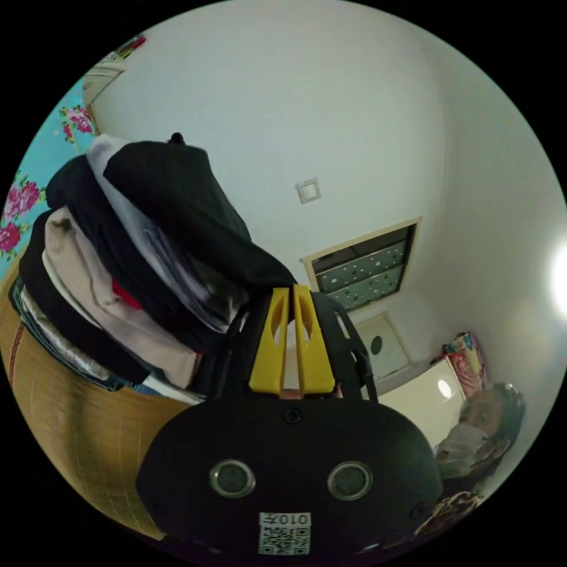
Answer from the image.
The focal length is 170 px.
Input: Let me know the depth of the surface at column 405, row 212. (in meters)
Output: 1.7 metres or so.
Input: Let me know the depth of the surface at column 178, row 401. (in meters)
Output: 0.5 metres or so.
Input: Let me know the depth of the surface at column 355, row 194. (in meters)
Output: 1.5 metres or so.
Input: Taking depth into account, what's the distance between the surface at column 355, row 194 and the surface at column 178, row 401 (meters)?
Output: Estimated: 2.1 metres.
